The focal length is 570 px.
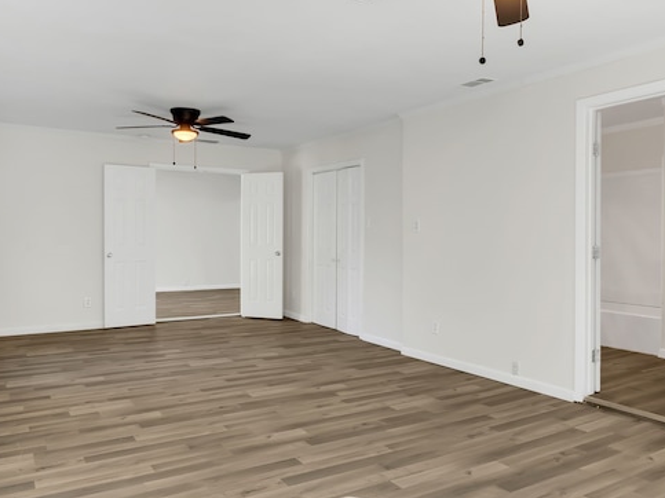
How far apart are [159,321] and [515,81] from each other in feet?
19.0

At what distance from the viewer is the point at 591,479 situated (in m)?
2.89

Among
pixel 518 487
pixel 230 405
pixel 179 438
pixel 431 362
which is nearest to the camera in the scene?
pixel 518 487

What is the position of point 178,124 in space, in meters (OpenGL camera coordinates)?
(-1.54, 1.25, -5.79)

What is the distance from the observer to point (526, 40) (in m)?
3.71

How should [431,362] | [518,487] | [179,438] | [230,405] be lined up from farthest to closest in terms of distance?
1. [431,362]
2. [230,405]
3. [179,438]
4. [518,487]

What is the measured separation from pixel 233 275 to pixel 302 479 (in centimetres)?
974

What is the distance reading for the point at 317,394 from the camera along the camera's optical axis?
4.52 metres

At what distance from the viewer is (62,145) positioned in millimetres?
7240

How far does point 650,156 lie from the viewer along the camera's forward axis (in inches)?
249

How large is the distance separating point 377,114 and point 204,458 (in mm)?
4040

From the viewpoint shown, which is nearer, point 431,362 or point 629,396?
point 629,396

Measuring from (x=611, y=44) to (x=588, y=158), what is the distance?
816 millimetres

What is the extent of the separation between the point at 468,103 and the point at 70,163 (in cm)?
501

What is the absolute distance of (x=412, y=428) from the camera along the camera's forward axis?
12.1 feet

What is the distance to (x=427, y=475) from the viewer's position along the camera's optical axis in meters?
2.97

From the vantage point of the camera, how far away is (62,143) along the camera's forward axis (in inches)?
285

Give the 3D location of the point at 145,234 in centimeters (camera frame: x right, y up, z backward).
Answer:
(-250, 19, -774)

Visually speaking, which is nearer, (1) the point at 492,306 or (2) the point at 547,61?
(2) the point at 547,61

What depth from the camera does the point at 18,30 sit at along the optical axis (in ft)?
12.0

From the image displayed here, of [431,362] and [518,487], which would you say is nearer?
[518,487]

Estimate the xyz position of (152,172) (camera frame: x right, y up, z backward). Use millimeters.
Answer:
(-2424, 1031, -7795)

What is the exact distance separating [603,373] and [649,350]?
1.19m
